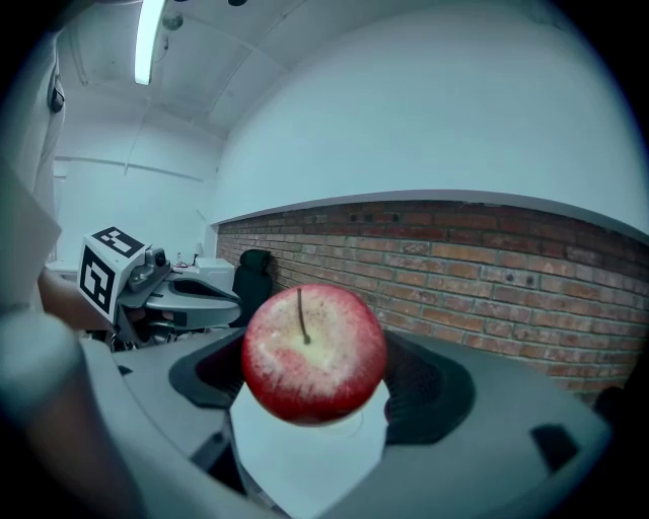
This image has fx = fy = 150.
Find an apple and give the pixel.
x=314, y=349
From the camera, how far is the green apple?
No green apple in view, so I can't say.
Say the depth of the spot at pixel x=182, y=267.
Somewhere near 157.7 cm.
